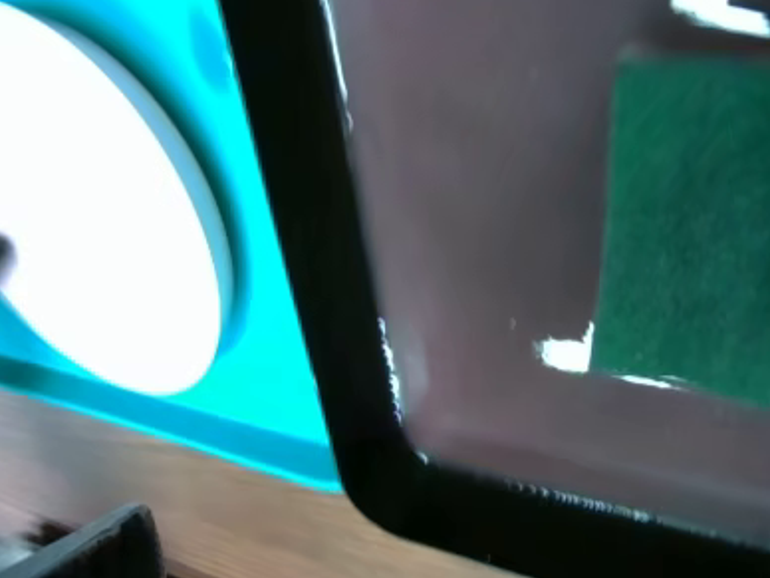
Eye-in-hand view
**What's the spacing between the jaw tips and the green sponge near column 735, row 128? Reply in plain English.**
4.5 inches in a straight line.

